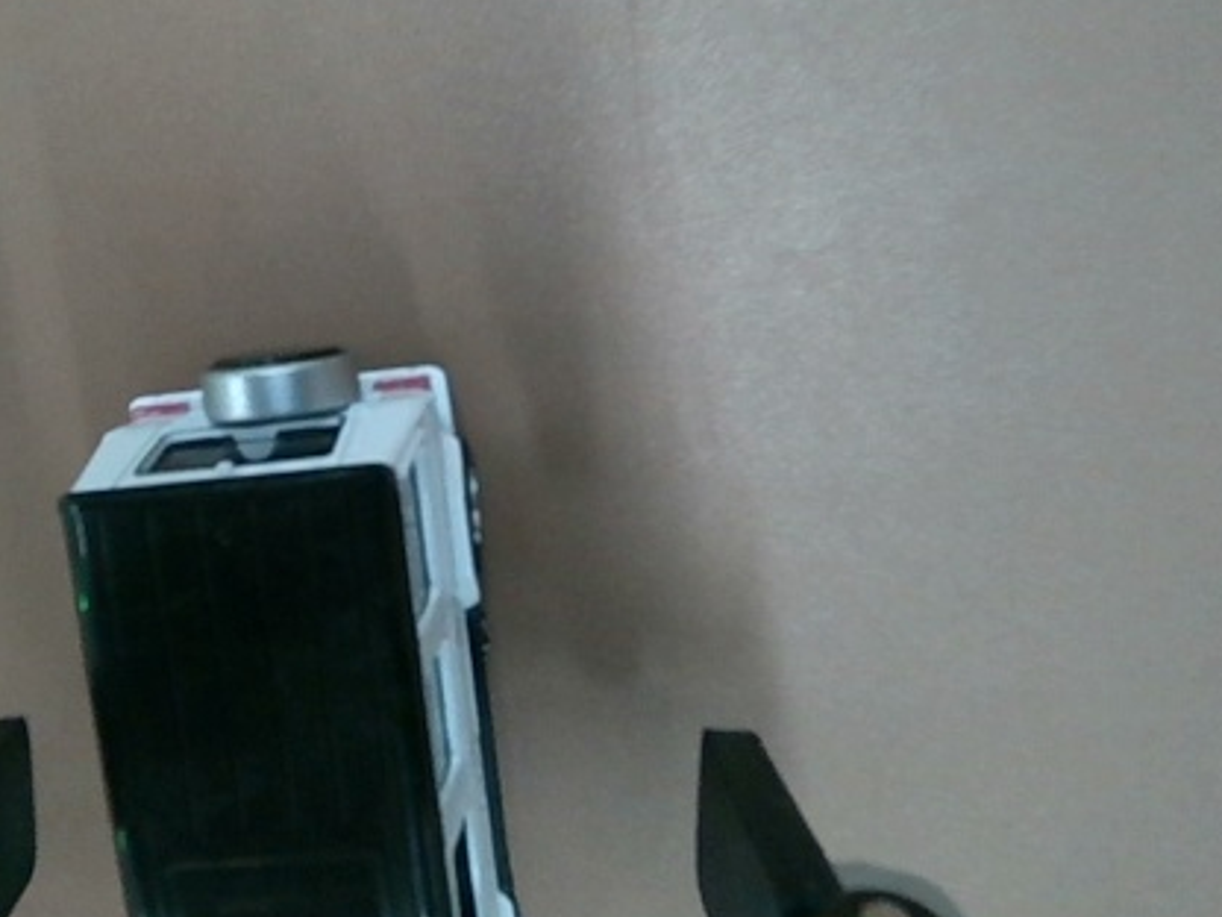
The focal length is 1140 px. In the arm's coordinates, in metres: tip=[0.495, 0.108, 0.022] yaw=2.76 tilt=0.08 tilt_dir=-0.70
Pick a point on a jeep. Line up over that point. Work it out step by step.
Jeep: at (292, 706)
Spot straight below the gripper: (376, 756)
Error right in the image ≈ -0.007 m
Error up in the image ≈ 0.019 m
Image right, in the arm's axes = (cos(yaw), sin(yaw)) = (cos(2.76), sin(2.76)) = (-0.928, 0.372)
Image up, in the arm's axes = (-sin(yaw), cos(yaw)) = (-0.372, -0.928)
Move = error right · image right + error up · image up = -0.007 · (-0.928, 0.372) + 0.019 · (-0.372, -0.928) = (-0.001, -0.020) m
Goal = tip + move = (0.495, 0.108) + (-0.001, -0.020) = (0.494, 0.088) m
Distance to move = √((-0.001)² + (-0.020)²) = 0.02002 m
Lined up before moving (within 0.02 m)? 0.02002 ≥ 0.02, so no
